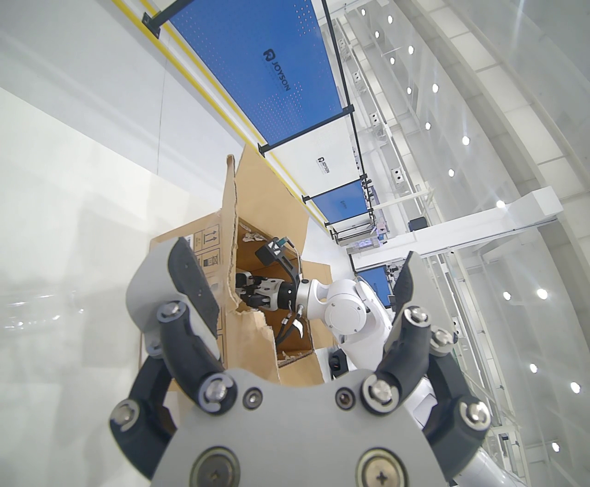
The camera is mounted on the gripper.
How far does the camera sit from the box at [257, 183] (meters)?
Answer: approximately 0.394 m
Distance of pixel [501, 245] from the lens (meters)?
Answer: approximately 6.797 m
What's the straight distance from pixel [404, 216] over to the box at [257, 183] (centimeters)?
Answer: approximately 795.2 cm
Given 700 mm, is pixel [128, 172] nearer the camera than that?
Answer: yes
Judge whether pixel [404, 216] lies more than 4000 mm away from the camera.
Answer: yes
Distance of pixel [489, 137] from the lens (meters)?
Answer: approximately 6.152 m
